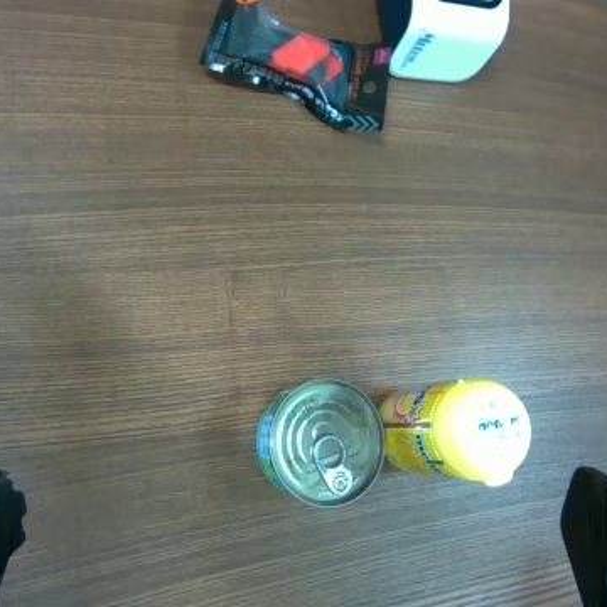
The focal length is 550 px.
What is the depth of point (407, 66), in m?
0.435
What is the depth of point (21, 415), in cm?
30.5
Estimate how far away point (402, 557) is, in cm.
36.1
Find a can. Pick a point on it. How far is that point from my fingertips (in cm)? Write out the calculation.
Where the fingertips would meet: pixel (285, 498), depth ≈ 9.5 cm
Can: pixel (321, 427), depth ≈ 32.6 cm
Ahead = object depth - fingertip depth = 32.6 - 9.5 = 23.1 cm
Right of the fingertips ≈ 1.9 cm
Down from the fingertips ≈ 3.9 cm
Straight-line distance = √(ahead² + right² + down²) = √(23.1² + 1.9² + 3.9²) = 23.5 cm
